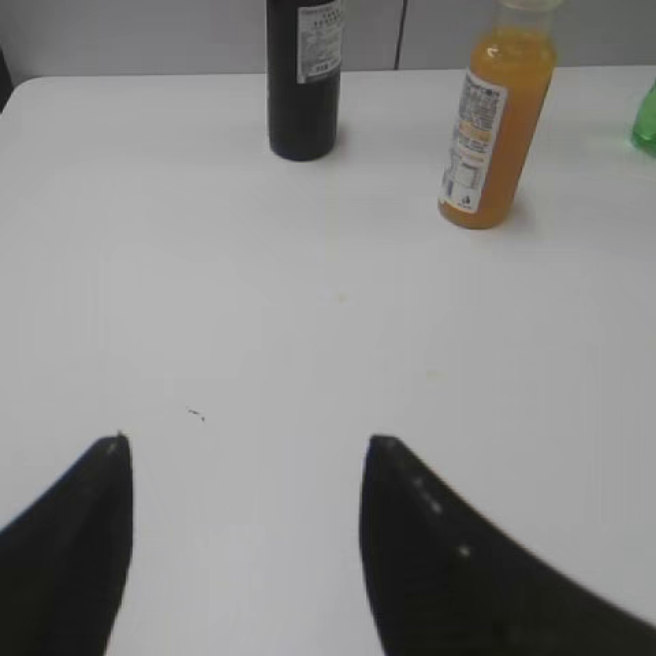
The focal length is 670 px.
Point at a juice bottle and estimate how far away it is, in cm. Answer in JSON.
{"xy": [507, 81], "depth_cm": 41.5}
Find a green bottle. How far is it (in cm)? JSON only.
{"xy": [644, 129], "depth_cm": 54.7}
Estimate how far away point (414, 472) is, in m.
0.10
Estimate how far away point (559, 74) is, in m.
0.65
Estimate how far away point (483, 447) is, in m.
0.38
